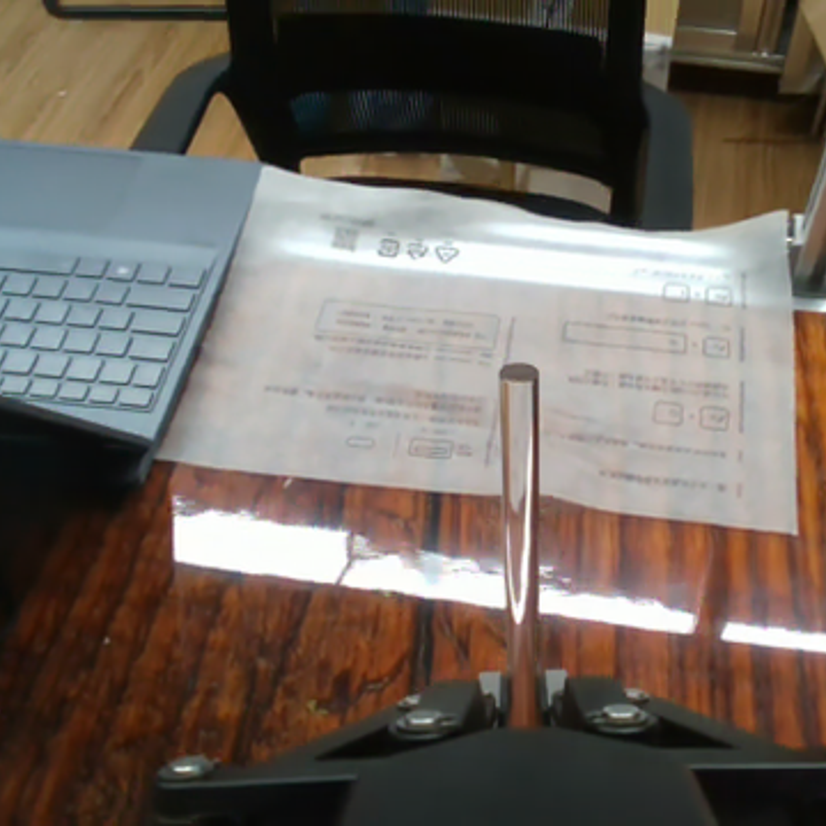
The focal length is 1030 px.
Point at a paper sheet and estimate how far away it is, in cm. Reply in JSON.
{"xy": [404, 287], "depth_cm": 63.3}
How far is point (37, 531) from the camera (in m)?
0.53
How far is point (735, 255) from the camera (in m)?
0.65
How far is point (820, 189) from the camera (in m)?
0.59
